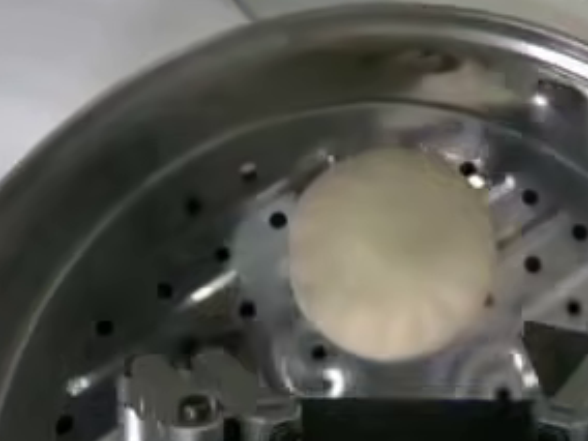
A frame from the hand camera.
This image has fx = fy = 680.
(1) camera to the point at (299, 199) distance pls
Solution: 27.1 centimeters
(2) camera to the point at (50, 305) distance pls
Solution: 25.6 centimeters
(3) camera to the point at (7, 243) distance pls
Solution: 20.7 centimeters
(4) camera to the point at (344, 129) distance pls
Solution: 27.5 centimeters
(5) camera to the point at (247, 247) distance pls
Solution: 26.8 centimeters
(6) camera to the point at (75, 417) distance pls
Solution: 25.6 centimeters
